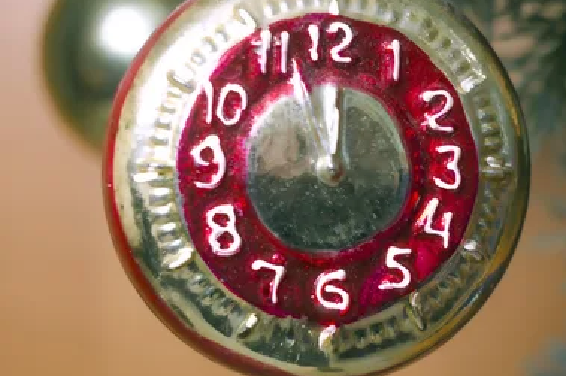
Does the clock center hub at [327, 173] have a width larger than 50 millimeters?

nope

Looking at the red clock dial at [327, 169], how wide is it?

about 43 millimeters

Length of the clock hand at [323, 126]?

about 18 millimeters

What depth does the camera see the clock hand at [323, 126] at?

about 220 millimeters

